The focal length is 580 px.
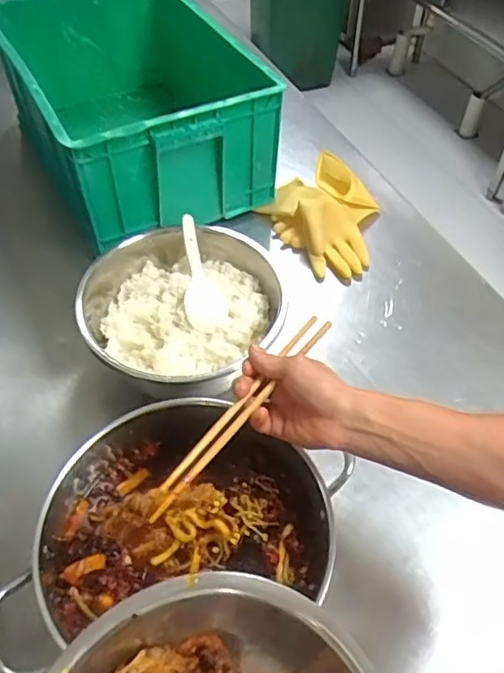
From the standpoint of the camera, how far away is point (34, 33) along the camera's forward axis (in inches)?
45.74

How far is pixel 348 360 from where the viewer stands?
84.7 cm

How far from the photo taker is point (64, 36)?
3.874 ft

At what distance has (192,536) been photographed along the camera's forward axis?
0.630m

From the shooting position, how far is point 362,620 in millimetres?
622

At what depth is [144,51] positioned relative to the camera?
1220 mm

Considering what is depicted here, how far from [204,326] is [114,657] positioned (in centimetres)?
41.4

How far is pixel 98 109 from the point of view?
4.149ft

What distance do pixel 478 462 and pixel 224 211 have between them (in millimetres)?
680

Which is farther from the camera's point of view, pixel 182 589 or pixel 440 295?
pixel 440 295

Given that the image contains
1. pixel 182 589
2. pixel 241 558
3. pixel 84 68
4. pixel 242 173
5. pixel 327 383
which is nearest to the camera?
pixel 182 589

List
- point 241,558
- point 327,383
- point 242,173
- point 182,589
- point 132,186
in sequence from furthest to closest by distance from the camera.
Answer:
point 242,173
point 132,186
point 241,558
point 327,383
point 182,589

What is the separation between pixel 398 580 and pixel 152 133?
26.17 inches

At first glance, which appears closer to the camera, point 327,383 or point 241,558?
point 327,383

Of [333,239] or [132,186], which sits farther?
[333,239]

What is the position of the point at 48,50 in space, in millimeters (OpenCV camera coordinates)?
(-423, -594, 1194)

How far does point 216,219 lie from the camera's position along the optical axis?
102.3 cm

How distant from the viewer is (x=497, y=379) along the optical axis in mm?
821

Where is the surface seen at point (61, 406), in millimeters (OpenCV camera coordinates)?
(-256, 93, 795)

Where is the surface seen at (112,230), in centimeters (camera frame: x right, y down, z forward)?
(-22.2, -17.0, 92.5)

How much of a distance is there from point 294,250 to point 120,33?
0.634 meters

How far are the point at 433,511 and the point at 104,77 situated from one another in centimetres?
108.5

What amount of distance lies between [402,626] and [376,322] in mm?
424
